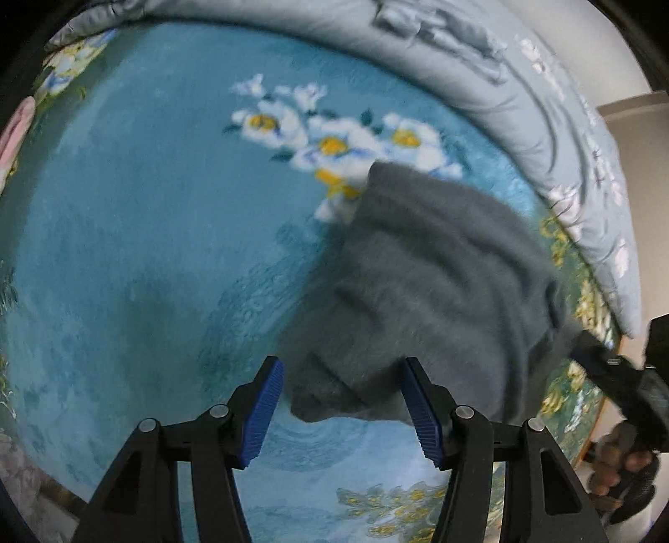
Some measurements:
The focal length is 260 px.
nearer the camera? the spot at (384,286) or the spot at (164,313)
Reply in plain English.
In the comparison between the spot at (384,286) and the spot at (164,313), the closer to the camera is the spot at (384,286).

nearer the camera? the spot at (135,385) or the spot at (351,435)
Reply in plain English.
In the comparison between the spot at (135,385) and the spot at (351,435), the closer to the camera is the spot at (135,385).

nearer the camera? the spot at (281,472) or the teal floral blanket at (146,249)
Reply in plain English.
In the comparison between the spot at (281,472) and the teal floral blanket at (146,249), the closer to the camera is the teal floral blanket at (146,249).

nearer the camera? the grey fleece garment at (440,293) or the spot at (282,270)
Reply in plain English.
In the comparison between the grey fleece garment at (440,293) and the spot at (282,270), the closer to the camera is the grey fleece garment at (440,293).

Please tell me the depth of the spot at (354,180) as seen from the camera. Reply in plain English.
The camera is separated from the spot at (354,180) by 19.0 cm.

